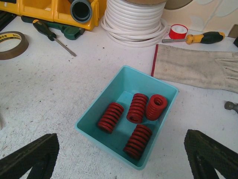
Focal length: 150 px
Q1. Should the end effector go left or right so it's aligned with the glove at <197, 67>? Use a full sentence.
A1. The glove at <197, 67> is positioned to the gripper's right.

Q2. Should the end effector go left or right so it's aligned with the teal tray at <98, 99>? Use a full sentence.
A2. The teal tray at <98, 99> is positioned to the gripper's left.

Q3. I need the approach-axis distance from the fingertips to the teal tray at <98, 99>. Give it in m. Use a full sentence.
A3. The axial distance from the jaws to the teal tray at <98, 99> is 0.127 m.

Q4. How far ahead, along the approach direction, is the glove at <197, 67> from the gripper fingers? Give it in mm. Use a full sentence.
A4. The glove at <197, 67> lies ahead of the gripper tips, along the gripper axis, by 261 mm.

